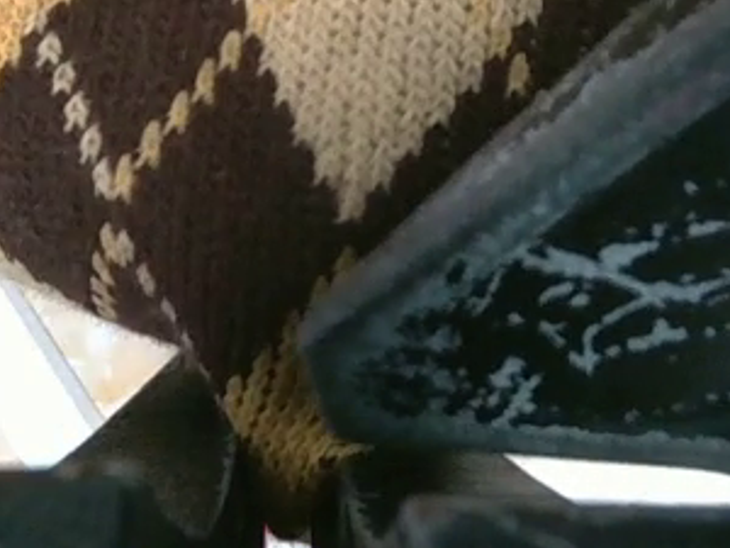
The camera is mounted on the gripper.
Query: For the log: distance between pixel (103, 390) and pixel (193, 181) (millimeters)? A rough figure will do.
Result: 358 mm.
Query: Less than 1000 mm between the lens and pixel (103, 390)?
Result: Yes.
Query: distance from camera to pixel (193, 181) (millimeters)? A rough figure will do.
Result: 81 mm.
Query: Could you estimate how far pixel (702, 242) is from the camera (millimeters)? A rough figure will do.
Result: 63 mm.
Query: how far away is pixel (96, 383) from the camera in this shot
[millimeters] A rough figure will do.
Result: 423 mm.
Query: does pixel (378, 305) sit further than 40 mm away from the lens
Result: Yes.
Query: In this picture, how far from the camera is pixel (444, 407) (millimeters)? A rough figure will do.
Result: 77 mm.
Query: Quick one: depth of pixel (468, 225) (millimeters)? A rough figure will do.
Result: 66 mm.
